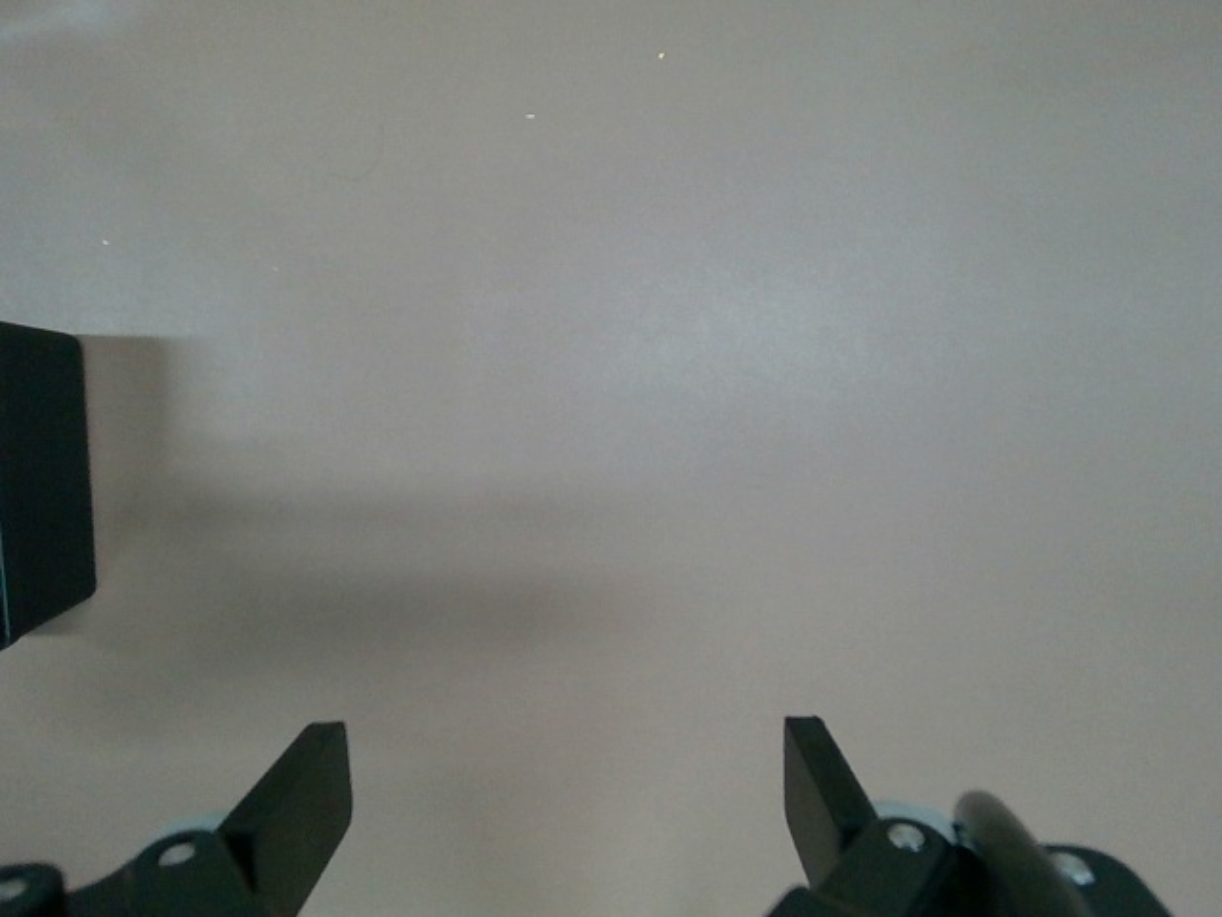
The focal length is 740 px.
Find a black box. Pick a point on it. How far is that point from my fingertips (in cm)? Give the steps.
Where the fingertips would meet: pixel (567, 730), depth ≈ 16.4 cm
Black box: pixel (48, 574), depth ≈ 55.6 cm
Forward = object depth - fingertip depth = 55.6 - 16.4 = 39.2 cm
Right of the fingertips ≈ -42.0 cm
Down from the fingertips ≈ 2.6 cm
Straight-line distance = √(forward² + right² + down²) = √(39.2² + (-42.0)² + 2.6²) = 57.5 cm
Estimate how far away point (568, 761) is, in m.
0.631
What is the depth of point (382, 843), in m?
0.640
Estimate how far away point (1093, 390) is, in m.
0.596
